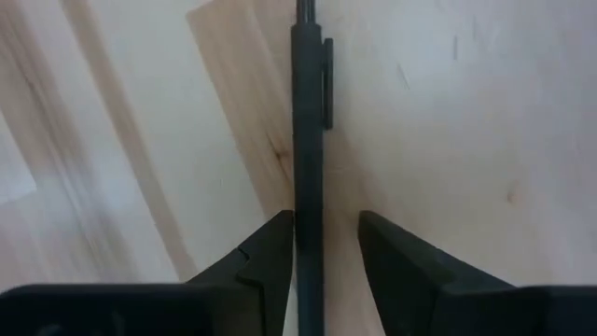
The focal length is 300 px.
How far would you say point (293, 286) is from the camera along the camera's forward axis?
115 mm

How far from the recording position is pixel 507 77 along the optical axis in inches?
3.83

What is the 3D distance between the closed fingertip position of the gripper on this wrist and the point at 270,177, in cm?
2.6

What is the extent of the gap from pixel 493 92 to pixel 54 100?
0.522 feet

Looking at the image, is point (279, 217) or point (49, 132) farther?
point (49, 132)

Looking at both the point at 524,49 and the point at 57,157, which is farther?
the point at 57,157

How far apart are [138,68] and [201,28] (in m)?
0.028

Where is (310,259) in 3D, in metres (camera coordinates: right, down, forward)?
(0.004, 0.032, 0.109)

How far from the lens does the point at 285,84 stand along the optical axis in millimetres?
105

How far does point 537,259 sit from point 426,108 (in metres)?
0.066

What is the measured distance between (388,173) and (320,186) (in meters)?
0.024

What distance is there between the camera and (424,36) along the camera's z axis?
98mm

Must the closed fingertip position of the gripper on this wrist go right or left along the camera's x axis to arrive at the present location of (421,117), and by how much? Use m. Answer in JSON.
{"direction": "right", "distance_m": 0.031}

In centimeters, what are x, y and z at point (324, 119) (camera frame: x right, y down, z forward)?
(0.9, -1.7, 10.4)

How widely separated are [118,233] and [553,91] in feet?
0.539

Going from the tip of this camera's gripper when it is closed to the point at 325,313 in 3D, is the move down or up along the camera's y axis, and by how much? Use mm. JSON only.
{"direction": "down", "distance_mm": 36}

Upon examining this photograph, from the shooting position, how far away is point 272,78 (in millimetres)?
106

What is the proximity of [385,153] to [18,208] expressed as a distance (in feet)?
0.489

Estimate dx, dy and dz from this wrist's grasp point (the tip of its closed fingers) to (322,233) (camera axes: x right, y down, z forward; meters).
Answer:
(-0.002, 0.004, -0.001)

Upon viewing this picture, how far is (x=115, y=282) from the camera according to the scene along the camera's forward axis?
0.124m

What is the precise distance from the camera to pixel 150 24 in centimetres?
10.8

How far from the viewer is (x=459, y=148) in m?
0.102

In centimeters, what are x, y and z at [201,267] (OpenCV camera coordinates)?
(-3.8, 3.8, 11.9)

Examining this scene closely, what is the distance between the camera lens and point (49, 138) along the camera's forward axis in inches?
4.66
